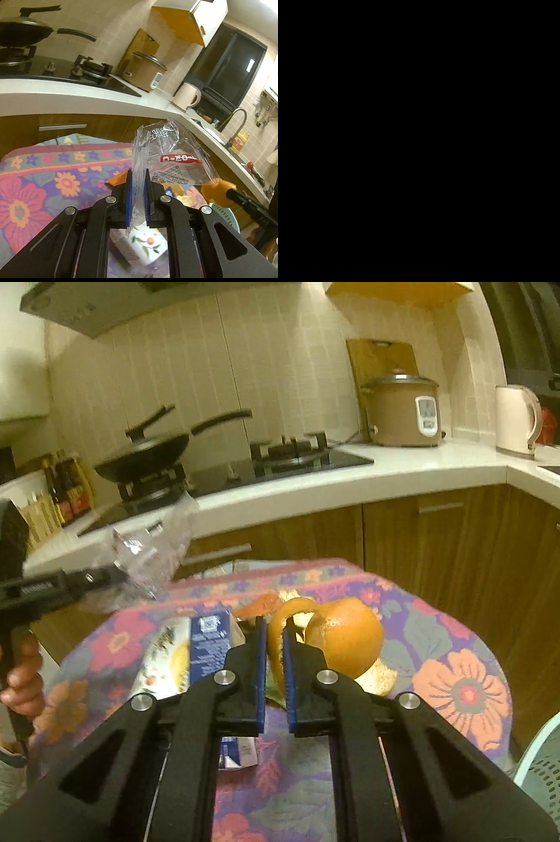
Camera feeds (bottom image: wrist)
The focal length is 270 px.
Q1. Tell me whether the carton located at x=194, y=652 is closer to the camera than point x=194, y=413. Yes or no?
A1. Yes

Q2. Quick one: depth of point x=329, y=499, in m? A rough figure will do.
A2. The camera is separated from point x=329, y=499 by 0.47 m.

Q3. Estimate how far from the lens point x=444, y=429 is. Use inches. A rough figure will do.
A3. From where the picture was taken, point x=444, y=429 is about 38 in away.

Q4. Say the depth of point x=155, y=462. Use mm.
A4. The camera is separated from point x=155, y=462 by 645 mm.

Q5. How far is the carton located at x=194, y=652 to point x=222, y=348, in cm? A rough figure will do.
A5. The estimated distance from point x=222, y=348 to the carton located at x=194, y=652 is 104 cm.

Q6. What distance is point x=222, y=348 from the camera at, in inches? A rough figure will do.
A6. Point x=222, y=348 has a depth from the camera of 29 in.

